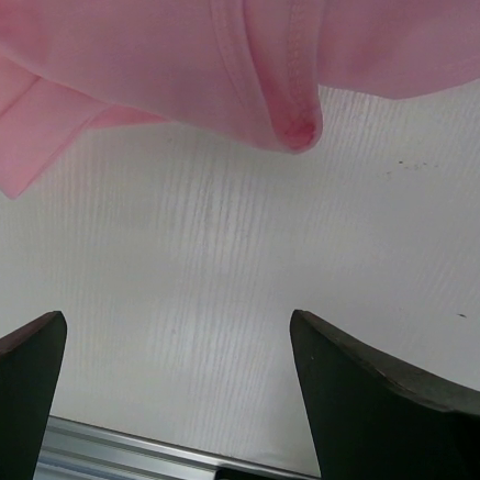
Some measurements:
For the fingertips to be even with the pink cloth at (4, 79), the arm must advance 0.131 m.
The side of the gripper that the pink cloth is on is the left.
